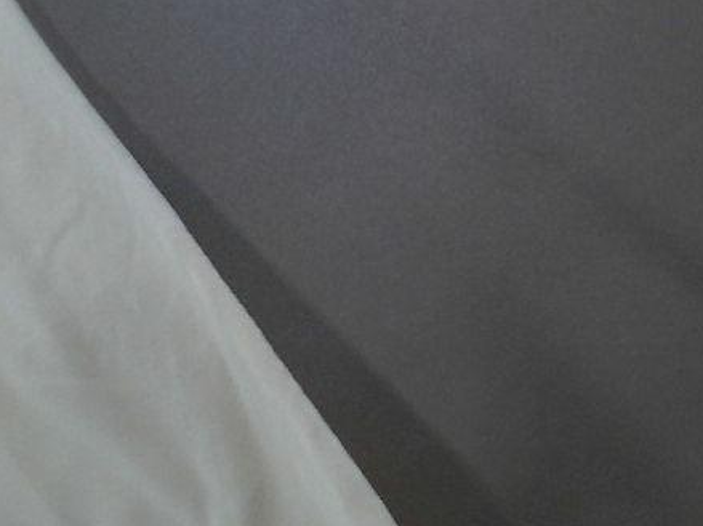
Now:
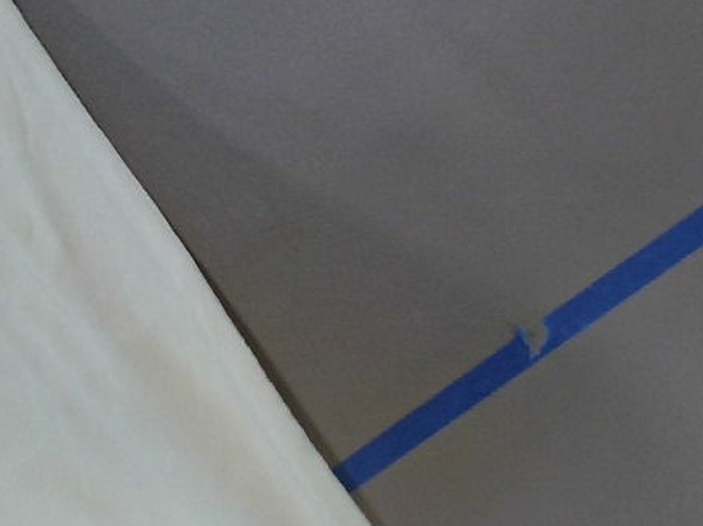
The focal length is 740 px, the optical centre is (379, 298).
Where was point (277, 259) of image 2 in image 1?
[416, 391]
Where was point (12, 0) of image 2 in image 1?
[69, 70]
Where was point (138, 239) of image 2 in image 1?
[222, 365]
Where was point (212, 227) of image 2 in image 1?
[323, 348]
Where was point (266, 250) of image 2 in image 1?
[399, 377]
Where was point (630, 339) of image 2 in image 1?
out of view
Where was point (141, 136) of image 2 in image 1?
[230, 230]
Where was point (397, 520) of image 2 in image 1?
out of view
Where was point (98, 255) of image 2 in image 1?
[167, 388]
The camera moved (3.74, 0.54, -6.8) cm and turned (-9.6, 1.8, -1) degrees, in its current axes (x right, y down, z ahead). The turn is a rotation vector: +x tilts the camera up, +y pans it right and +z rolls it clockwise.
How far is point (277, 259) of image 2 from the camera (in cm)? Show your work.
In image 1: (416, 391)
Lens distortion: small
Without the rotation = (416, 391) rotated by (9.6, -1.8, 1) degrees = (392, 267)
Shift in x = 392 − 277 = 115 px
Pixels from centre = 392 − 379 = 13 px
Depth = (focal length × move right − pixels from centre × move ahead) / shift = (740 × 3.74 − 13 × (-6.8)) / 115 = (2767.6 − (-88.4)) / 115 = 2856 / 115 = 24.8 cm
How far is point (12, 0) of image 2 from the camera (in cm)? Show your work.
In image 1: (69, 70)
Lens distortion: small
Without the rotation = (69, 70) rotated by (9.6, -1.8, 1) degrees = (23, -85)
Shift in y = -85 − 0 = -85 px
Pixels from centre = -85 − 298 = -383 px
Depth = (focal length × move down − pixels from centre × move ahead) / shift = (740 × 0.54 − (-383) × (-6.8)) / (-85) = (399.6 − 2604.4) / (-85) = -2204.8 / (-85) = 25.9 cm
